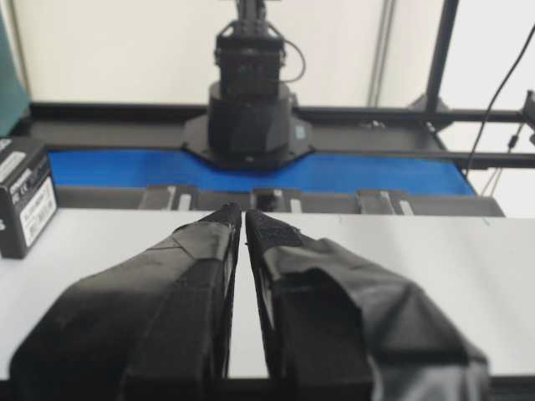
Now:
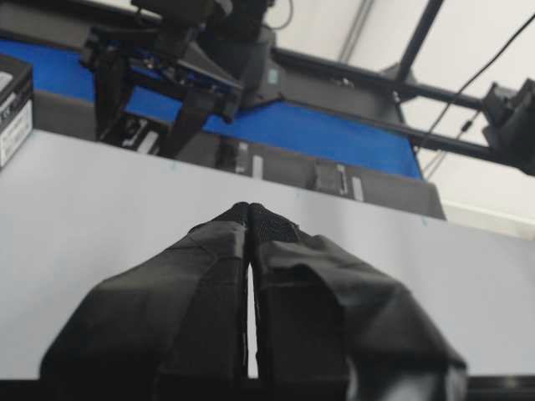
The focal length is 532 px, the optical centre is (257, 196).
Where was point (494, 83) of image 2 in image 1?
[529, 92]
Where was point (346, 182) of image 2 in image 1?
[392, 205]
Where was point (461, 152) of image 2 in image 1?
[516, 165]
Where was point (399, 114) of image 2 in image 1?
[439, 142]
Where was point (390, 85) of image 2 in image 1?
[421, 117]
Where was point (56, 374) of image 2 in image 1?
on the gripper
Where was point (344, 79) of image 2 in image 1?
[374, 122]
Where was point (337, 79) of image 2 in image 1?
[366, 123]
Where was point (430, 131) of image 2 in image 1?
[474, 150]
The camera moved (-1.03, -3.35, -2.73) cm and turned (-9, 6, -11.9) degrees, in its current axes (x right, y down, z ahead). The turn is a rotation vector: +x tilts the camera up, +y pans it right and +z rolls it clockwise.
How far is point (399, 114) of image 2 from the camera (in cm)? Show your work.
In image 1: (439, 142)
Lens distortion: small
With the camera's turn undone = (439, 142) rotated by (9, -6, 11.9) degrees = (398, 92)
Parallax in y = 92 - 114 = -22 px
Pixels from centre = 92 - 196 = -104 px
Depth = (focal length · move down - pixels from centre · move ahead) / parallax = (532 · (-3.35) - (-104) · (-2.73)) / (-22) = (-1782.2 - 283.92) / (-22) = -2066.12 / (-22) = 93.9 cm
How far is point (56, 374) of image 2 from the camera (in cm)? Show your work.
In image 1: it moves with the camera, so can't triangulate
Estimated depth ≈ 6.3 cm
